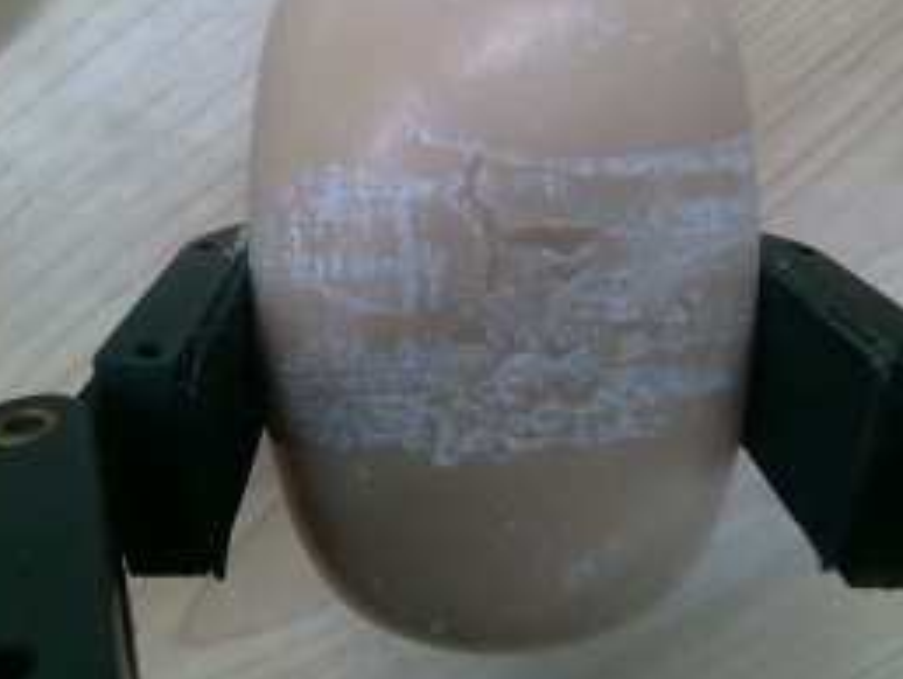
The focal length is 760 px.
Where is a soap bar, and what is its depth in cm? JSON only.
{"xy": [502, 222], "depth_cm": 6.5}
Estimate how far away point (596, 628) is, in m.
0.079
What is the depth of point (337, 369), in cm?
7.1
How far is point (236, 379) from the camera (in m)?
0.077
